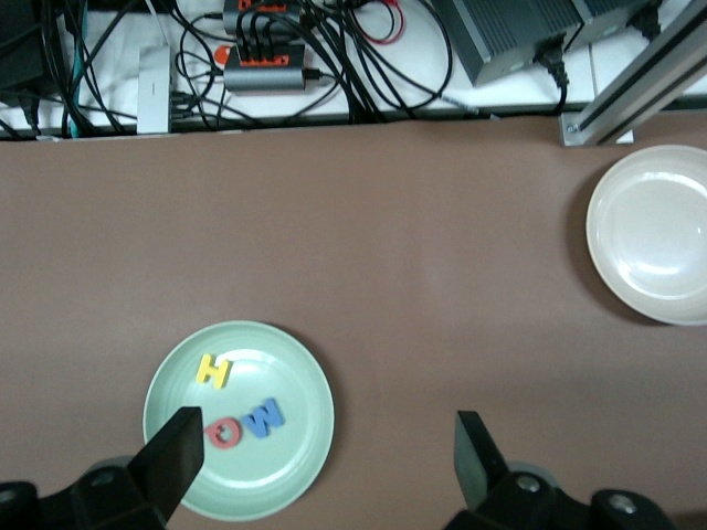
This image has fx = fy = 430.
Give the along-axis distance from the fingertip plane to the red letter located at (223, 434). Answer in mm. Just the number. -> 283
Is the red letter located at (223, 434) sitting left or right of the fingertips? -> left
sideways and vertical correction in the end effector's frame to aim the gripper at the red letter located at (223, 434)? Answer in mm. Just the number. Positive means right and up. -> [-134, -141]
